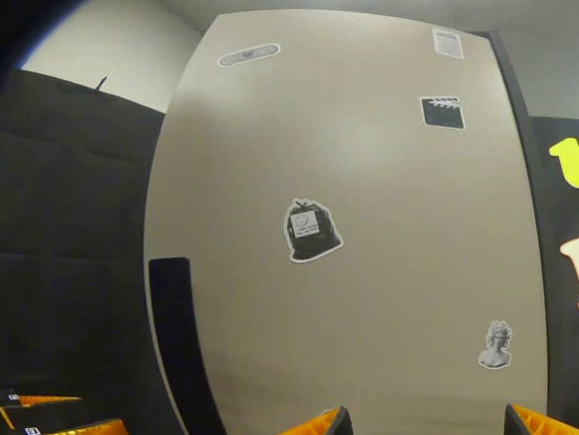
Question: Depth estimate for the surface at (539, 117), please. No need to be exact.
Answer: 40 inches

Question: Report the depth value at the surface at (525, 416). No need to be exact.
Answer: 3 inches

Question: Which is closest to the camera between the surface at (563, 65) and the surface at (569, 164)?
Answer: The surface at (569, 164)

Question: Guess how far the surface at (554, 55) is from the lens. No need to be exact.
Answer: 53 inches

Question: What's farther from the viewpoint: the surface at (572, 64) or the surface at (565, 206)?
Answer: The surface at (572, 64)

